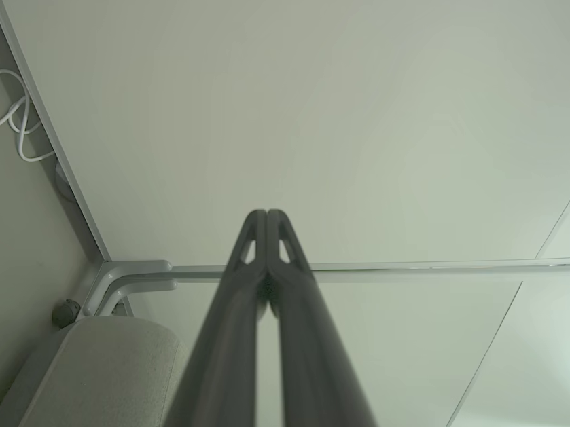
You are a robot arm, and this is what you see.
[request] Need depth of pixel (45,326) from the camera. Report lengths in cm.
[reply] roughly 75.1 cm
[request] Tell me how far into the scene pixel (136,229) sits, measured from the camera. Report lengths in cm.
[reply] roughly 84.4 cm
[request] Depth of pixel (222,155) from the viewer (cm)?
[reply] roughly 71.6 cm
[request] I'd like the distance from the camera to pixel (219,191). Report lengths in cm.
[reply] roughly 77.3 cm
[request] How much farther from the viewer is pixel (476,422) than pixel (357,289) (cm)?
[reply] roughly 50.8 cm
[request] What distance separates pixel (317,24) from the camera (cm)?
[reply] roughly 55.8 cm
